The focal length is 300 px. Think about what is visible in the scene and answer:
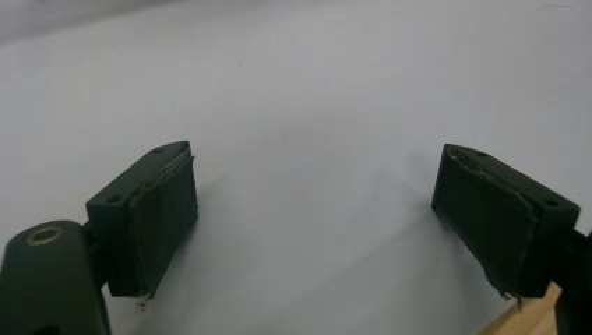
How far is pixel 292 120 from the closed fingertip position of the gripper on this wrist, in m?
0.03

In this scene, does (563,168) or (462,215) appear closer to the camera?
(462,215)

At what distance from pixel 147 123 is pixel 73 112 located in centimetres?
3.3

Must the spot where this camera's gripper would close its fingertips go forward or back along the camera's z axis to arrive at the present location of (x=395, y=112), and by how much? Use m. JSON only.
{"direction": "forward", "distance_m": 0.019}

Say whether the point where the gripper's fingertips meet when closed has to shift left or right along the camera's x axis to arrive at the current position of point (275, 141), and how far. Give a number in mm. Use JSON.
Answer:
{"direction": "left", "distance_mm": 18}

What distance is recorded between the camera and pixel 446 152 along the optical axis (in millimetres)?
86

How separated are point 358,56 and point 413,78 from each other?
2.9 cm

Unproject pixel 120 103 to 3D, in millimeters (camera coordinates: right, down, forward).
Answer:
(-75, -27, 129)

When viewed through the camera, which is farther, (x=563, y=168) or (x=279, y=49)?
(x=279, y=49)

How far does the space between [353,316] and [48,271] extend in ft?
0.24

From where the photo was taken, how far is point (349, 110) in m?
0.13

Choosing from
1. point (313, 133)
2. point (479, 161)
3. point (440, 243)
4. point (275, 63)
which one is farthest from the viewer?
point (275, 63)

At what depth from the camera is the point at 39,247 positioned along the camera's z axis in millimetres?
56

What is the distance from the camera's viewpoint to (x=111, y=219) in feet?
0.20

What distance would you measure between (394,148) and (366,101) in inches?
1.06

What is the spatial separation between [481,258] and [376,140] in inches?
2.31

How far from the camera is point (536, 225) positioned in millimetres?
60

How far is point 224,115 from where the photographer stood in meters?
0.13

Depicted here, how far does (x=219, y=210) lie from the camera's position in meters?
0.10

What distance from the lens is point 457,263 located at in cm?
9.5

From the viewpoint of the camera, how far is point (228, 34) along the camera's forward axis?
158 mm

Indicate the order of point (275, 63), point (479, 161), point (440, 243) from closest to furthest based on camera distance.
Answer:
point (479, 161)
point (440, 243)
point (275, 63)

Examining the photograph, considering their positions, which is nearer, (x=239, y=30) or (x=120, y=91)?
(x=120, y=91)

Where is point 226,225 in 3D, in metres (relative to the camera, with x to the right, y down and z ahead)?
(-0.023, 0.019, 0.100)

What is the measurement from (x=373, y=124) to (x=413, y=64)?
4.7 cm

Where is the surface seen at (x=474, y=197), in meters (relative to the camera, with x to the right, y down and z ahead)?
(0.045, 0.008, 0.077)

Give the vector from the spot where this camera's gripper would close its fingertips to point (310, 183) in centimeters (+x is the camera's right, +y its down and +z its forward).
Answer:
(-0.5, 0.4, -0.2)
